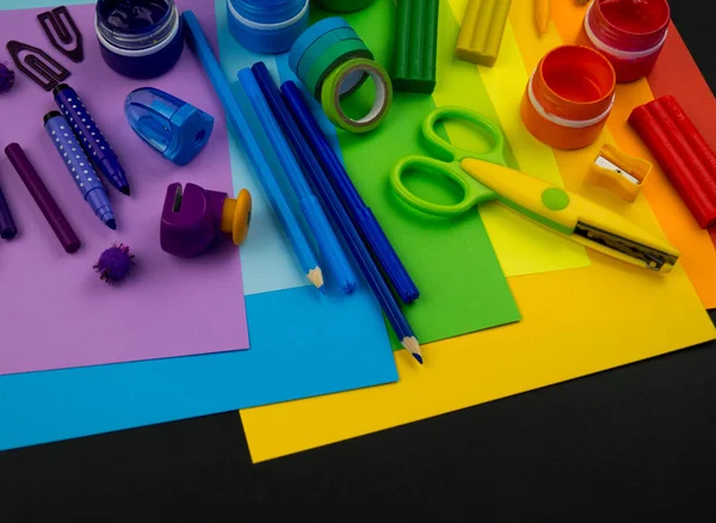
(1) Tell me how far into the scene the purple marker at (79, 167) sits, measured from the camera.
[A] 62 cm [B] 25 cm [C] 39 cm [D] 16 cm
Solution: [A]
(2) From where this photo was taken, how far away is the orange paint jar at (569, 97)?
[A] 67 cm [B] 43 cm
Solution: [A]
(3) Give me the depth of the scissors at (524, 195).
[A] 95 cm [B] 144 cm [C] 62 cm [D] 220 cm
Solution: [C]
